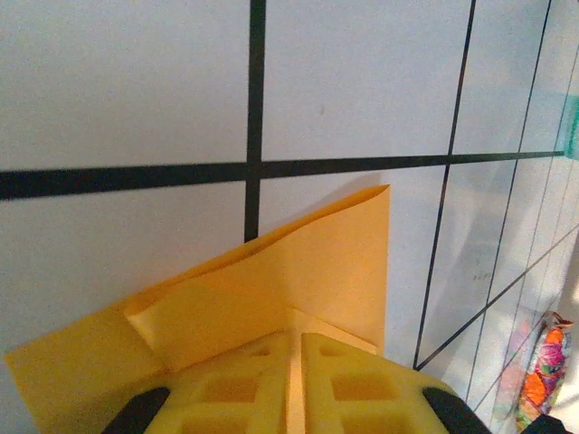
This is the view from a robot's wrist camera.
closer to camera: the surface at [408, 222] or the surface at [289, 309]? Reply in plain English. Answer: Comparing the surface at [408, 222] with the surface at [289, 309], the nearer to the camera is the surface at [289, 309].
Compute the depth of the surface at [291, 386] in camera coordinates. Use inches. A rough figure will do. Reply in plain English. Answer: The camera depth at the surface at [291, 386] is 4 inches.
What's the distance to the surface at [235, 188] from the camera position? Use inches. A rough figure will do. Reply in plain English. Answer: Seen from the camera, the surface at [235, 188] lies at a depth of 3 inches.
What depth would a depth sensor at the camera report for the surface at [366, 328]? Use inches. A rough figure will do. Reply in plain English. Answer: As far as I can tell, the surface at [366, 328] is 5 inches from the camera.
